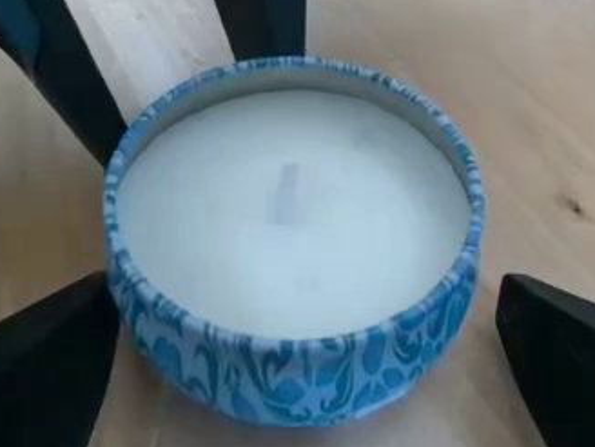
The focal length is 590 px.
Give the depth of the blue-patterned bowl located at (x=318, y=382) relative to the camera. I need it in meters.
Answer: Approx. 0.077 m
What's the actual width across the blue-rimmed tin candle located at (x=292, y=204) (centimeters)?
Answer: Approx. 5.5 cm
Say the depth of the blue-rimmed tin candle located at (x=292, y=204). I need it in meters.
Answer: Approx. 0.096 m
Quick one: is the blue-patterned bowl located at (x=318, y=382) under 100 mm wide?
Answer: Yes
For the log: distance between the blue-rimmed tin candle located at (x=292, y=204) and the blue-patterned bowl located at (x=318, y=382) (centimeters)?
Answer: Approx. 3.0 cm
